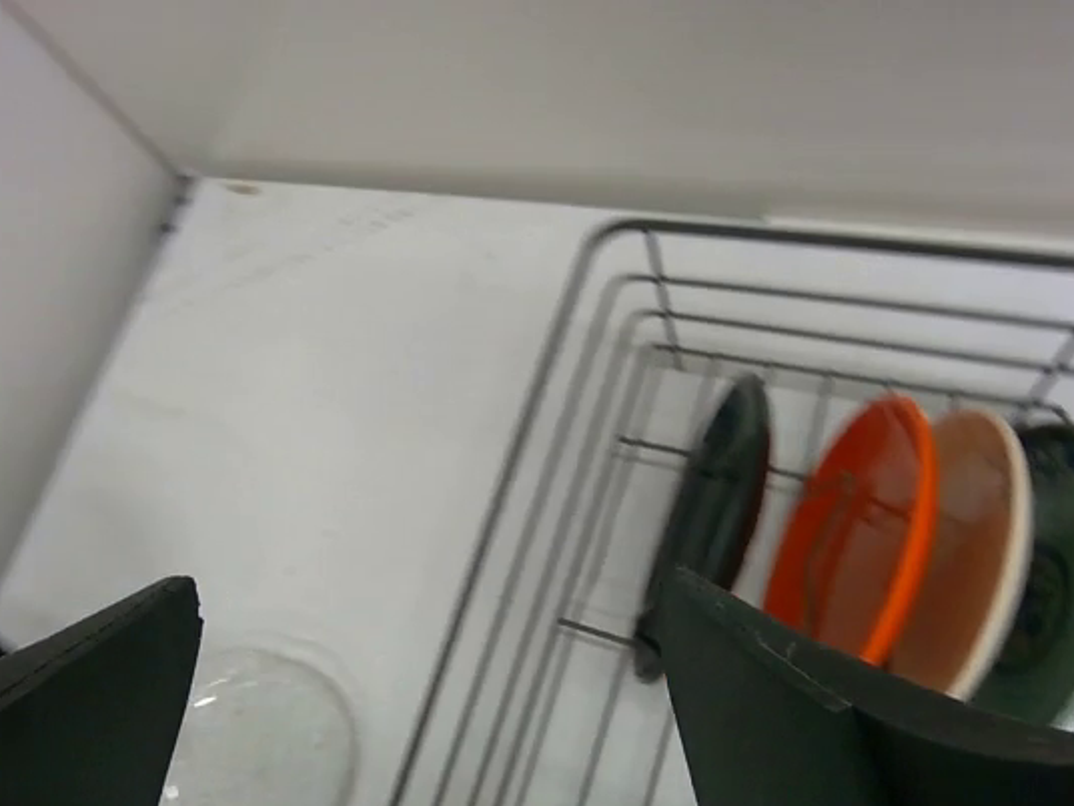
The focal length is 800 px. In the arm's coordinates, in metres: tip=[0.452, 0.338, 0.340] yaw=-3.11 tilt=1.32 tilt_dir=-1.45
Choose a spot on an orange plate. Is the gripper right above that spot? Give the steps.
Orange plate: at (866, 480)
Going straight down, the gripper lands at: (642, 752)
Offset right in the image ~ 0.121 m
Offset up in the image ~ 0.103 m
Image right, in the arm's axes = (cos(yaw), sin(yaw)) = (cos(-3.11), sin(-3.11)) = (-1.000, -0.032)
Image up, in the arm's axes = (-sin(yaw), cos(yaw)) = (0.032, -1.000)
Move = offset right * image right + offset up * image up = 0.121 * (-1.000, -0.032) + 0.103 * (0.032, -1.000) = (-0.118, -0.107) m
New position = tip + move = (0.452, 0.338) + (-0.118, -0.107) = (0.334, 0.231) m
Distance to move = sqrt((-0.118)**2 + (-0.107)**2) = 0.159 m
Lined up (within 0.02 m)? 0.159 >= 0.02, so no
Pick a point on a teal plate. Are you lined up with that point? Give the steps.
Teal plate: at (1036, 682)
Going straight down, the gripper lands at: (642, 752)
Offset right in the image ~ 0.147 m
Offset up in the image ~ 0.002 m
Image right, in the arm's axes = (cos(yaw), sin(yaw)) = (cos(-3.11), sin(-3.11)) = (-1.000, -0.032)
Image up, in the arm's axes = (-sin(yaw), cos(yaw)) = (0.032, -1.000)
Move = offset right * image right + offset up * image up = 0.147 * (-1.000, -0.032) + 0.002 * (0.032, -1.000) = (-0.147, -0.007) m
New position = tip + move = (0.452, 0.338) + (-0.147, -0.007) = (0.305, 0.331) m
Distance to move = sqrt((-0.147)**2 + (-0.007)**2) = 0.147 m
Lined up (within 0.02 m)? 0.147 >= 0.02, so no
